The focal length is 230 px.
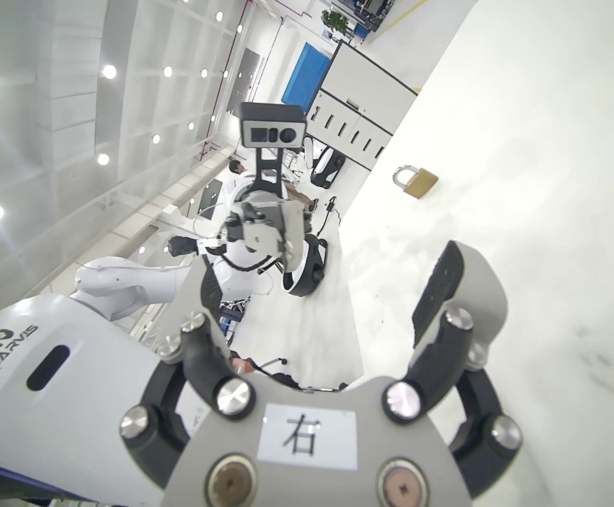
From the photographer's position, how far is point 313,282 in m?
2.479

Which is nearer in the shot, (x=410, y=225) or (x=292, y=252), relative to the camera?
(x=292, y=252)

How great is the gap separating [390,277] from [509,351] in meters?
0.201

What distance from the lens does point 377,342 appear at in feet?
1.137

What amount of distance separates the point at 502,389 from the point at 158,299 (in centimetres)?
68.8

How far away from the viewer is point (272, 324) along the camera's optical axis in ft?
11.301

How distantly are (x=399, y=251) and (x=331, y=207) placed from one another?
121.99 inches

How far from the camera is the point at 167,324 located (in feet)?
0.302

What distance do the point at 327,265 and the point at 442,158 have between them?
221.1 centimetres

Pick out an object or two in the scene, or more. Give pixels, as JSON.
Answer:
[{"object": "brass lock", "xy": [415, 181]}]

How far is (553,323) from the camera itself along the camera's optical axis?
16.1cm

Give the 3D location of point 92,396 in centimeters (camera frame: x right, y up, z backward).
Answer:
(-32.4, -23.1, -30.3)

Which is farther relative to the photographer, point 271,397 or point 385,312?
point 385,312

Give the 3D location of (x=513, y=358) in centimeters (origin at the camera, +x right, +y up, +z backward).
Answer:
(16.6, -9.8, -17.8)

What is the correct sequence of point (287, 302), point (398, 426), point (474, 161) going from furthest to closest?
point (287, 302), point (474, 161), point (398, 426)

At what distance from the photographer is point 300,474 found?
51 millimetres

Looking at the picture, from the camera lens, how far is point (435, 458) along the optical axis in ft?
0.170

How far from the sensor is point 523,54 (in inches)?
10.97
